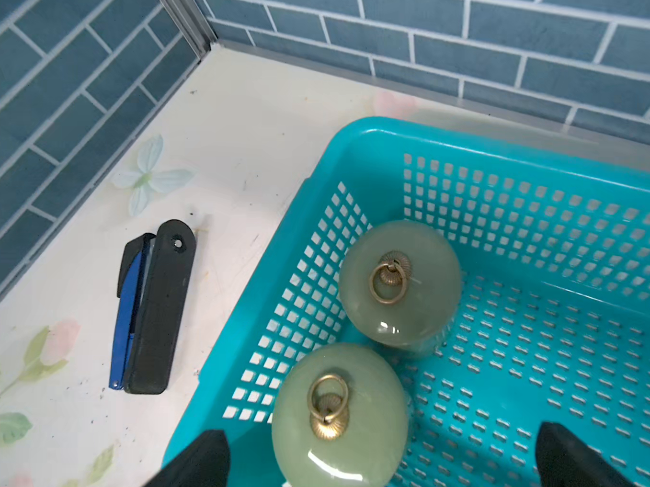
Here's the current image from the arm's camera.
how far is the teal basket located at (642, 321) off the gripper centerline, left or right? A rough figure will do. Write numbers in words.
right two hundred twelve millimetres
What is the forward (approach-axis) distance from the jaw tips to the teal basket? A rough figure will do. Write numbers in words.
one hundred forty-nine millimetres
